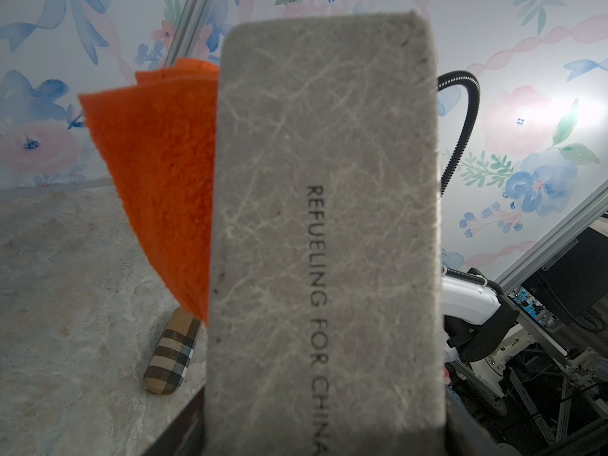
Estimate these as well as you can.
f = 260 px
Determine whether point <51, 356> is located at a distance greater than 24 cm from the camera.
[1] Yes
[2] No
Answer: [1]
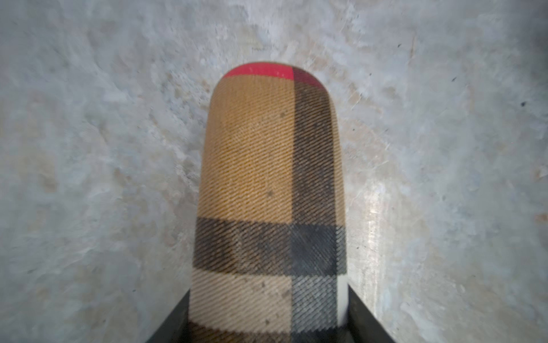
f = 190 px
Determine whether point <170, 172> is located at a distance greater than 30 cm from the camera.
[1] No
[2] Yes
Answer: [1]
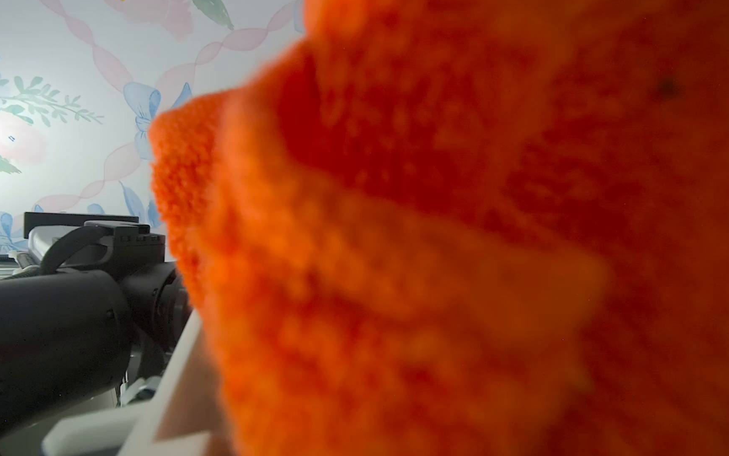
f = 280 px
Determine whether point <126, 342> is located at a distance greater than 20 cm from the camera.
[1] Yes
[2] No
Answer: [2]
